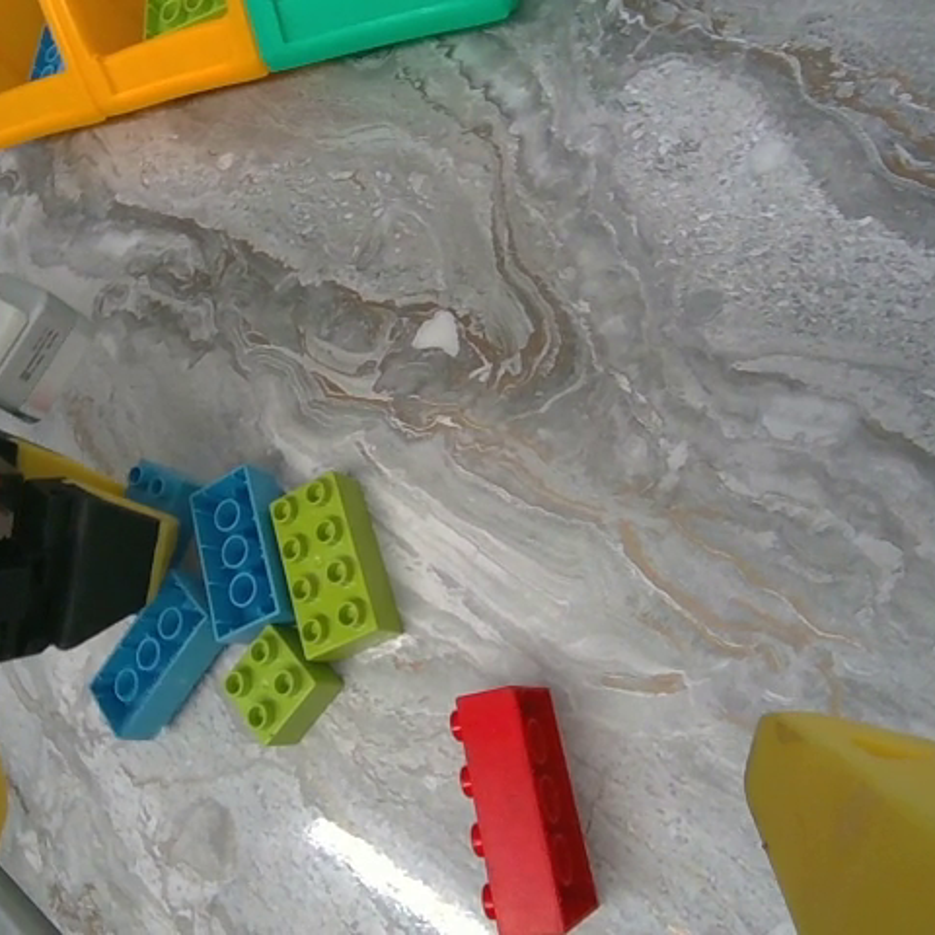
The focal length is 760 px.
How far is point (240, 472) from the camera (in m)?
0.308
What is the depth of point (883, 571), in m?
0.205
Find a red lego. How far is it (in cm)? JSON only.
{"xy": [540, 891], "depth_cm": 20.0}
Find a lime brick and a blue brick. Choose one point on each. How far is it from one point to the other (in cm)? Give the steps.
Lime brick: pixel (328, 540), depth ≈ 28.0 cm
Blue brick: pixel (250, 598), depth ≈ 28.8 cm
Difference across the image ≈ 3.8 cm
Depth difference = 28.8 - 28.0 = 0.8 cm
Distance = √(difference across the image² + depth difference²) = √(3.8² + 0.8²) = 3.9 cm
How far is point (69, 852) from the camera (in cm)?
33.4
